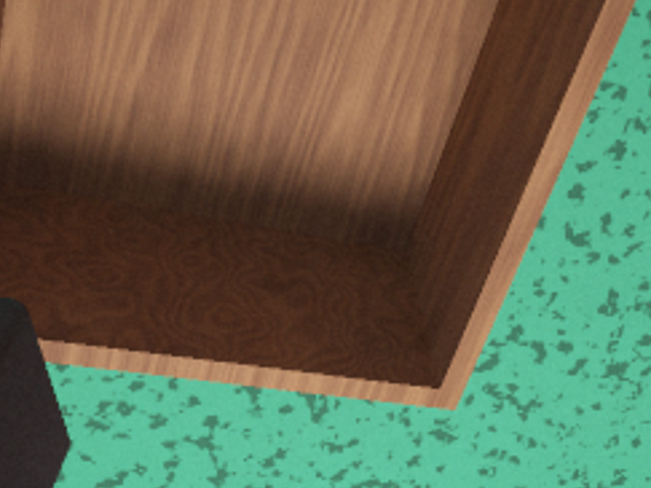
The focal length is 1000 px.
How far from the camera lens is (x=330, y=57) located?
0.263m

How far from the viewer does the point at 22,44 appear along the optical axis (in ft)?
0.838

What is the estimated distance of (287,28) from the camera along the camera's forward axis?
257 mm

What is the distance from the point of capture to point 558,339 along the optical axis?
0.331m

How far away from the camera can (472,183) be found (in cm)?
25.3

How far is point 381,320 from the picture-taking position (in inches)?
10.59

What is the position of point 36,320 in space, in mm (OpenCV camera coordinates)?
(-64, 17, 237)

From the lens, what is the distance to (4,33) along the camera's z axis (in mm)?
254

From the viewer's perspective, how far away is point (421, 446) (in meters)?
0.354

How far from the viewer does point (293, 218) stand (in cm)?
29.1
